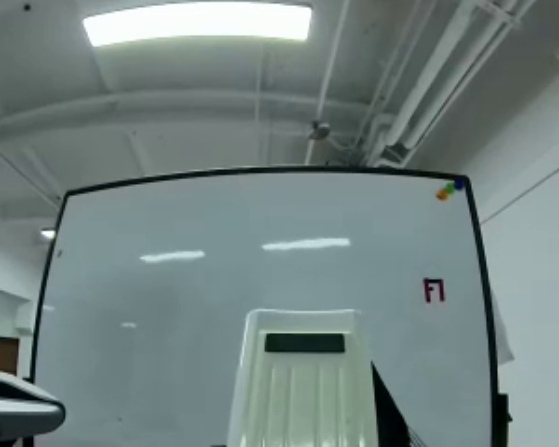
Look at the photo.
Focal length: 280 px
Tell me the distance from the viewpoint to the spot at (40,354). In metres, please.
I'd say 0.6 m.
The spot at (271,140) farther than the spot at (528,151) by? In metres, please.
It's 1.7 m farther away.
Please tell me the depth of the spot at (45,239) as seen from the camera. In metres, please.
I'd estimate 4.2 m.
